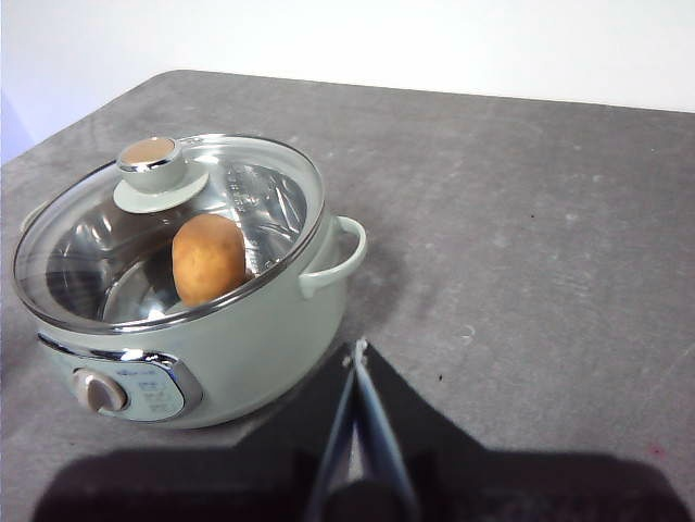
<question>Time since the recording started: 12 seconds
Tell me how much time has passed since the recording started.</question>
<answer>12 seconds</answer>
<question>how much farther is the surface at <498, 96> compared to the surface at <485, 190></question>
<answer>approximately 7.1 inches</answer>
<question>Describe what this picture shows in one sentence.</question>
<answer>A pale green electric pot with a glass lid and a brown, potato-like object sits on a grey surface, with dark gripper jaws in the foreground.</answer>
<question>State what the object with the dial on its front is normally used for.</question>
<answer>Cooking food</answer>
